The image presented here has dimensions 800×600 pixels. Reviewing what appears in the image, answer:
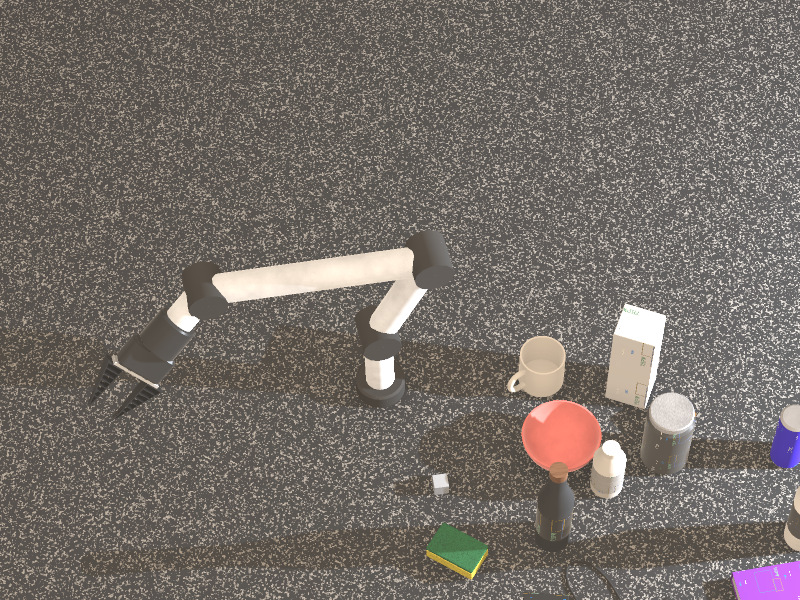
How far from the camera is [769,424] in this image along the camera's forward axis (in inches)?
137.90

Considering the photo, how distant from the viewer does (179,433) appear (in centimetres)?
351.3

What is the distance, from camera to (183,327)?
3.334 metres

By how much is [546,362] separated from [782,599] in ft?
1.977

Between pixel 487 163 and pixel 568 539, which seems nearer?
pixel 568 539

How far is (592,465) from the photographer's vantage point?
338.7 cm

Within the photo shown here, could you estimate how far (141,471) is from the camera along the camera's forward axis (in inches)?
136.69

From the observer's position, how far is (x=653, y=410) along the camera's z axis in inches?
131.79

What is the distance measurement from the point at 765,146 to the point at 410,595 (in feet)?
3.819

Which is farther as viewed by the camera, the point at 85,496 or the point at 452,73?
the point at 452,73

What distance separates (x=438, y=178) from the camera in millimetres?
3816

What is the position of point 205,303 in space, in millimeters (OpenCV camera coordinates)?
(-322, 6, 3306)

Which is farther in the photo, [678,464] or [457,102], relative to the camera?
[457,102]

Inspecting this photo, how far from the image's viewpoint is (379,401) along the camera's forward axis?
3513mm

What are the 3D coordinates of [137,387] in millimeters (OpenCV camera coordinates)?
(-447, 149, 3407)

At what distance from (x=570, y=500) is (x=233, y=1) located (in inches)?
54.72

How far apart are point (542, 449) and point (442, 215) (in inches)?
21.14

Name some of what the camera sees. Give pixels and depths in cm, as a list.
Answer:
- bottle (608, 470): 335.2 cm
- can (787, 438): 336.9 cm
